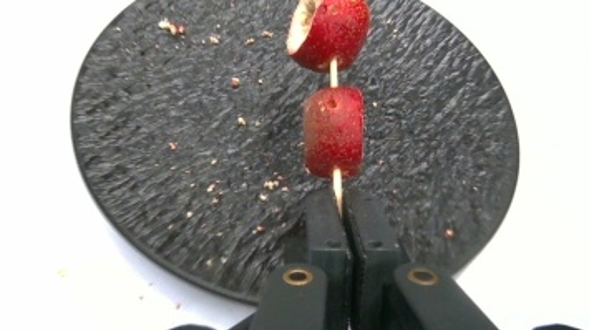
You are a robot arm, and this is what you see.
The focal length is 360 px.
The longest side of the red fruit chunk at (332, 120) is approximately 2.3 centimetres.
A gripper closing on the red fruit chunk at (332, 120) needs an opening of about 1.7 centimetres.
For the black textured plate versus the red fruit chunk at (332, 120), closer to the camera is the red fruit chunk.
